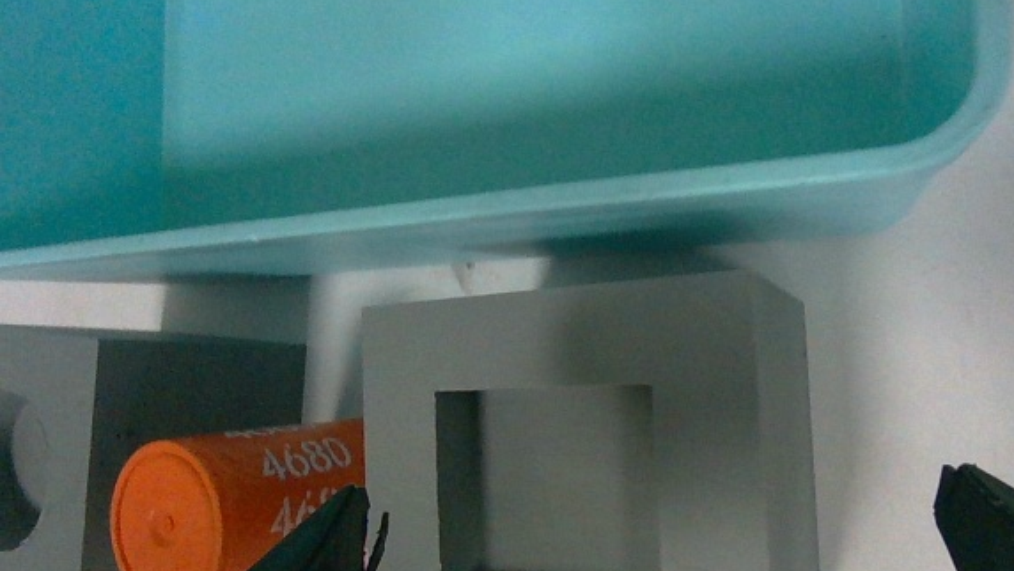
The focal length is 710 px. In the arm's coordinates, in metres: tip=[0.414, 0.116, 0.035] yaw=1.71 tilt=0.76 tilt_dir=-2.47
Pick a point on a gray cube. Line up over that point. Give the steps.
Gray cube: at (589, 453)
Where the gripper would land: (688, 473)
Error right in the image ~ -0.025 m
Error up in the image ~ 0.002 m
Image right, in the arm's axes = (cos(yaw), sin(yaw)) = (cos(1.71), sin(1.71)) = (-0.139, 0.990)
Image up, in the arm's axes = (-sin(yaw), cos(yaw)) = (-0.990, -0.139)
Move = error right * image right + error up * image up = -0.025 * (-0.139, 0.990) + 0.002 * (-0.990, -0.139) = (0.001, -0.025) m
Target = tip + move = (0.414, 0.116) + (0.001, -0.025) = (0.415, 0.091) m
Distance to move = sqrt(0.001**2 + (-0.025)**2) = 0.025 m
Lined up before the move (within 0.02 m)? 0.025 >= 0.02, so no
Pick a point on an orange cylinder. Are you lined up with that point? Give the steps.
Orange cylinder: at (202, 502)
Where the gripper would land: (688, 473)
Error right in the image ~ -0.132 m
Error up in the image ~ -0.015 m
Image right, in the arm's axes = (cos(yaw), sin(yaw)) = (cos(1.71), sin(1.71)) = (-0.139, 0.990)
Image up, in the arm's axes = (-sin(yaw), cos(yaw)) = (-0.990, -0.139)
Move = error right * image right + error up * image up = -0.132 * (-0.139, 0.990) + (-0.015) * (-0.990, -0.139) = (0.033, -0.129) m
Target = tip + move = (0.414, 0.116) + (0.033, -0.129) = (0.447, -0.013) m
Distance to move = sqrt(0.033**2 + (-0.129)**2) = 0.133 m
Lined up (within 0.02 m)? 0.133 >= 0.02, so no
